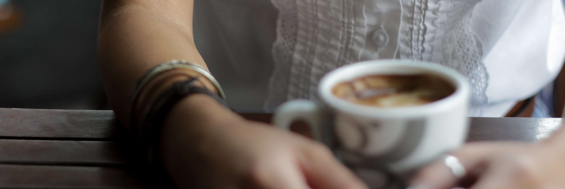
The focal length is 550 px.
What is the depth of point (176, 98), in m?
0.368
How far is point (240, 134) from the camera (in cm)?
31.3
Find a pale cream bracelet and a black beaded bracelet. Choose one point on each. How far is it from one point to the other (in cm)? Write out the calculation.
Pale cream bracelet: at (167, 68), depth ≈ 38.6 cm
Black beaded bracelet: at (164, 109), depth ≈ 36.7 cm
Difference across the image ≈ 2.9 cm
Depth difference = 38.6 - 36.7 = 1.9 cm
Total distance = √(difference across the image² + depth difference²) = √(2.9² + 1.9²) = 3.5 cm
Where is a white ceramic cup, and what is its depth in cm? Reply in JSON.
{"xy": [383, 124], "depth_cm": 27.3}
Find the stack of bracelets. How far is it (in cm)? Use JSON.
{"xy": [165, 103], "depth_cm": 36.8}
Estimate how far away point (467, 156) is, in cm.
29.9
